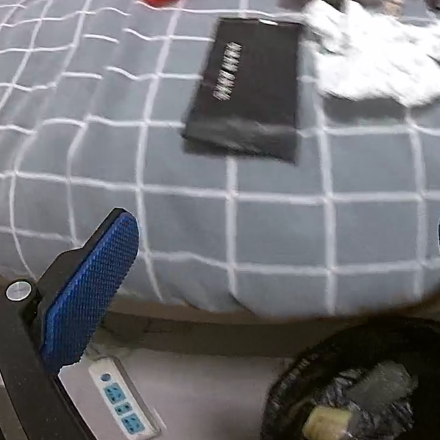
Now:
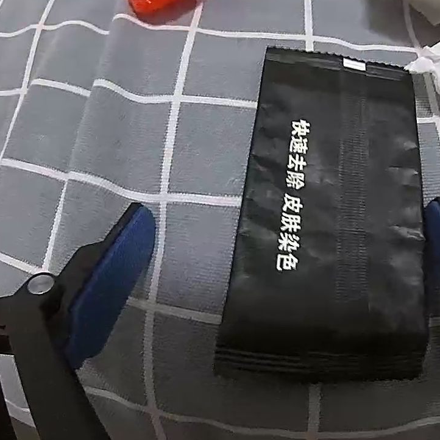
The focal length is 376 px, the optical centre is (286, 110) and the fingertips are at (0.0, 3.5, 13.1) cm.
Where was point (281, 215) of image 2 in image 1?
[218, 78]
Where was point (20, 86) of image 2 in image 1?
[72, 42]
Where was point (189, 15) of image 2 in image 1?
[176, 3]
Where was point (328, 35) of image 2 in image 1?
[255, 9]
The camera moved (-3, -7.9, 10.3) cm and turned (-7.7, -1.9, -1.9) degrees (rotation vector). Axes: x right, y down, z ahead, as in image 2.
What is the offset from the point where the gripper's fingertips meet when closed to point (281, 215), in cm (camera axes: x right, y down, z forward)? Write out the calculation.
Match in image 1: (218, 78)
Lens distortion: small
Corrected for the turn = (218, 78) rotated by (7.7, 1.9, 1.9) degrees = (231, 24)
Shift in y = 24 − 215 = -191 px
Pixels from centre = 24 − 110 = -86 px
Depth = (focal length × move down − pixels from centre × move ahead) / shift = (376 × (-7.9) − (-86) × 10.3) / (-191) = (-2970.4 − (-885.8)) / (-191) = -2084.6 / (-191) = 10.9 cm
Right of the camera = (x − centre x) × depth / focal length = (281 − 286) × 10.9 / 376 = -0.1 cm
Down from the camera = (y − centre y) × depth / focal length = (215 − 110) × 10.9 / 376 = 3.0 cm
Offset = (right, down, depth) − fingertips = (-0.1, 3.0, 10.9) − (0.0, 3.5, 13.1) = (-0.1, -0.5, -2.2) cm
Between the fingers? yes
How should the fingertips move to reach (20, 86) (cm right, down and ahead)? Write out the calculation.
Match in image 1: (72, 42)
Lens distortion: too large to triangulate
Estimated depth ≈ 14.1 cm
Right of the camera ≈ -12.3 cm
Down from the camera ≈ -1.1 cm
Offset = (right, down, depth) − fingertips = (-12.3, -1.1, 14.1) − (0.0, 3.5, 13.1) = (-12.3, -4.6, 1.0) cm
Between the fingers? no
